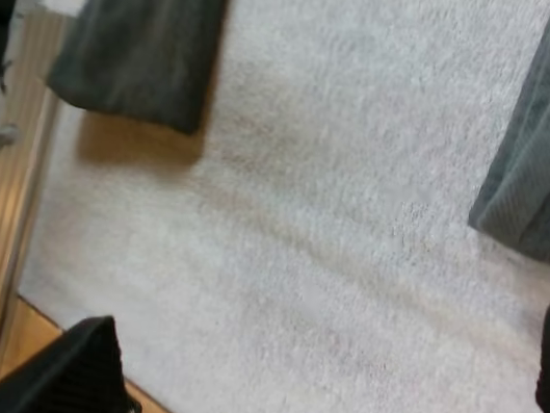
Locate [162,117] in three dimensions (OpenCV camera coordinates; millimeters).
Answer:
(-80, -64, 454)

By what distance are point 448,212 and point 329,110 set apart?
103 mm

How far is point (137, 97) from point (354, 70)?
17.2cm

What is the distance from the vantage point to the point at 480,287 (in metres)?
0.32

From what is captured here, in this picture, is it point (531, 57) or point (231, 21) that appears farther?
point (231, 21)

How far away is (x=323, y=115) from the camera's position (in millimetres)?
392

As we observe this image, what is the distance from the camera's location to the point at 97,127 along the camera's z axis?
0.54m

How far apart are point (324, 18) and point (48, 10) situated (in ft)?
1.05

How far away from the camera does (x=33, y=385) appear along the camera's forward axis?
0.08 m

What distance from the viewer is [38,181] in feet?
1.92

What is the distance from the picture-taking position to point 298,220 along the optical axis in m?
0.39

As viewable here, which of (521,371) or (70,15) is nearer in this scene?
(521,371)

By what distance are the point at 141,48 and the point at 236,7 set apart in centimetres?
8.0

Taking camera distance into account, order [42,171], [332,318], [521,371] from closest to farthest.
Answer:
[521,371] < [332,318] < [42,171]

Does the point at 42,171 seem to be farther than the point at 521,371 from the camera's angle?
Yes

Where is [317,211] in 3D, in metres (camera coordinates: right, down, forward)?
(0.026, 0.003, 0.385)

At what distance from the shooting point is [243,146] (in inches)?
17.01

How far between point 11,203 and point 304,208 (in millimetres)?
333

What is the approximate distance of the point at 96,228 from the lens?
52.7cm

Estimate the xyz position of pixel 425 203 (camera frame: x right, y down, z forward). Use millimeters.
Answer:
(82, -2, 341)

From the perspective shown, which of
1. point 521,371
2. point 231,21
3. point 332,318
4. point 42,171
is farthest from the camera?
point 42,171

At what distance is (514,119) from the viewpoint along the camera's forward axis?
310 millimetres

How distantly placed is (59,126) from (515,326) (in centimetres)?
43.3
